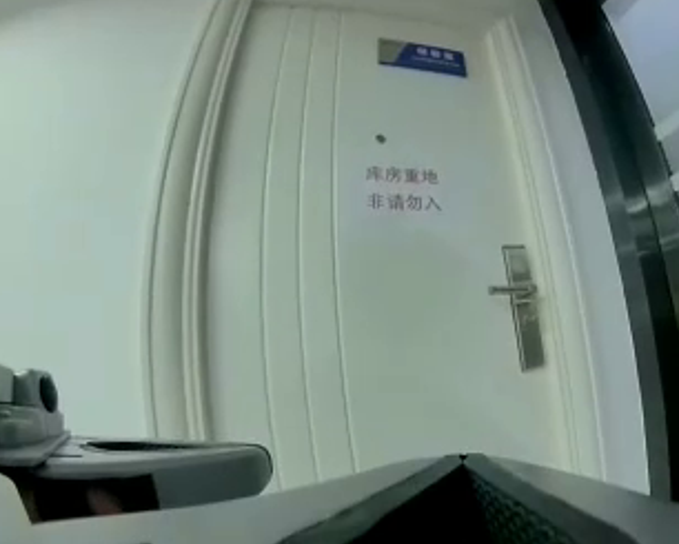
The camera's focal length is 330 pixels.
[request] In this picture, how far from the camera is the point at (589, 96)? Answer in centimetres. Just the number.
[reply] 85.0
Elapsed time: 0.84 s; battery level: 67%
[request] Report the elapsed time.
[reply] The elapsed time is 0.84 s.
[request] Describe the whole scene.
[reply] A tilted view shows a white door with vertical grooves, a metal handle plate on its right side and a blue and grey sign near the top. A notice in Chinese characters is stuck on the door, with a pale wall to the left and a dark frame to the right. Grey and dark equipment parts fill the bottom edge of the picture.
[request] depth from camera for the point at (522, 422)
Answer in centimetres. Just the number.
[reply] 66.7
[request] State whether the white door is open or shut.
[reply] Shut.
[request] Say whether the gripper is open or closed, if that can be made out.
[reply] It can't be made out for sure, as the gripper's jaws aren't clearly visible in this view.
